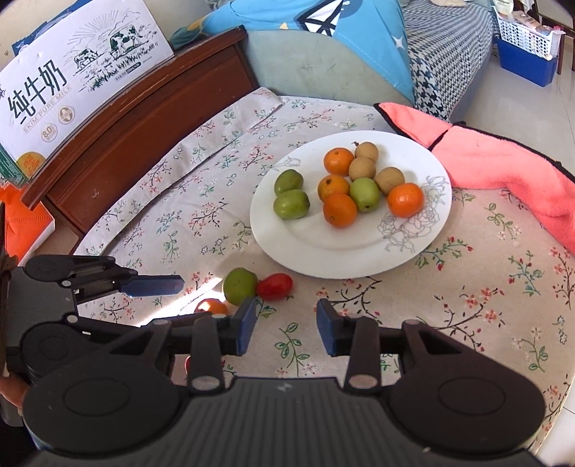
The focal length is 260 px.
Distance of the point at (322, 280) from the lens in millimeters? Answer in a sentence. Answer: The point at (322, 280) sits about 218 millimeters away.
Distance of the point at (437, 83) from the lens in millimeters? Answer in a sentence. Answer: The point at (437, 83) sits about 364 millimeters away.
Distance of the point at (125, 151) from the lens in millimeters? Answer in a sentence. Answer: The point at (125, 151) sits about 363 millimeters away.
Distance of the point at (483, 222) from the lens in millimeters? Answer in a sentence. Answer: The point at (483, 222) sits about 197 millimeters away.
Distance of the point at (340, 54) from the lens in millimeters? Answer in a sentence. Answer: The point at (340, 54) sits about 332 millimeters away.
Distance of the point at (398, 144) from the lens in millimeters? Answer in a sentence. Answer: The point at (398, 144) sits about 269 millimeters away.
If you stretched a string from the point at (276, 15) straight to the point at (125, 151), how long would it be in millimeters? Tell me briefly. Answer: About 338 millimeters.
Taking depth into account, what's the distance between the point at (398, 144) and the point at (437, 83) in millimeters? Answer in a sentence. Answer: I'd say 251 millimeters.
